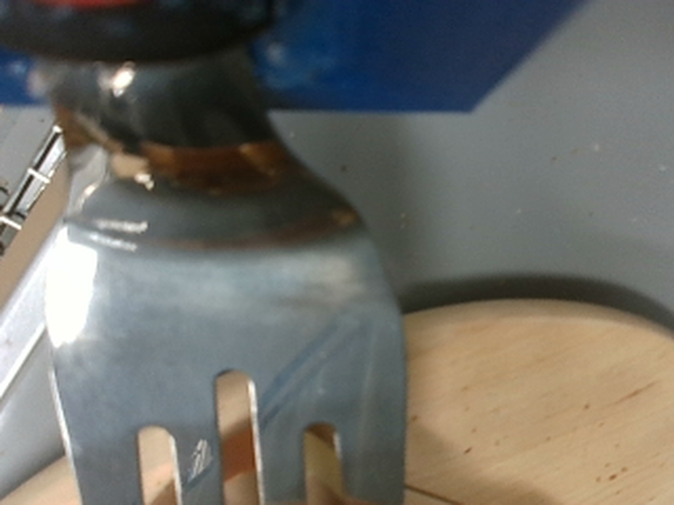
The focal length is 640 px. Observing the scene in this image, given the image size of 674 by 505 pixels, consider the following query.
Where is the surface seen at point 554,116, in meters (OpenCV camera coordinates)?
(0.042, -0.027, 0.130)

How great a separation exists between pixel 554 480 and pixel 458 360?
38 millimetres

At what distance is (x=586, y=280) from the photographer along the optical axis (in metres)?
0.14

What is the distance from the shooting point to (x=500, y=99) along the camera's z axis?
12.7 cm

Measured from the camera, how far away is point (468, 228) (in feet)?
0.44

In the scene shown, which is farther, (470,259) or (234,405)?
(470,259)

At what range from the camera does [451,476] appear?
0.13 meters

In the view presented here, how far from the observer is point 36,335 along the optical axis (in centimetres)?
13.2

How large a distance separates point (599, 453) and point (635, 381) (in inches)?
0.70

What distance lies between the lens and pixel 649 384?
0.13 meters

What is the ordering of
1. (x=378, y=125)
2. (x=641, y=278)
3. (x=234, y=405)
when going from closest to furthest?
(x=234, y=405)
(x=378, y=125)
(x=641, y=278)

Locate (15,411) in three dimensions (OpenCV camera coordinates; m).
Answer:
(-0.070, 0.034, 0.137)

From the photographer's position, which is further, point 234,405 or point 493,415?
point 493,415

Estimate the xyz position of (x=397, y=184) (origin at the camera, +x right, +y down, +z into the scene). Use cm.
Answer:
(1.0, -1.3, 13.0)

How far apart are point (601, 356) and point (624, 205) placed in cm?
3.3

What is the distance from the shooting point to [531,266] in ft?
0.46

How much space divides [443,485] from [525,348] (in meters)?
0.03

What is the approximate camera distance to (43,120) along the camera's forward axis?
0.923 ft

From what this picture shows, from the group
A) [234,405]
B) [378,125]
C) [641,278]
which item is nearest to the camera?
[234,405]

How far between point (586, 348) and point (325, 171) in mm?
62

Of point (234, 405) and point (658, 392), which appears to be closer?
point (234, 405)

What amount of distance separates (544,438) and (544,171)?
0.06 m

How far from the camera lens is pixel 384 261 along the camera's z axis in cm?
13.5
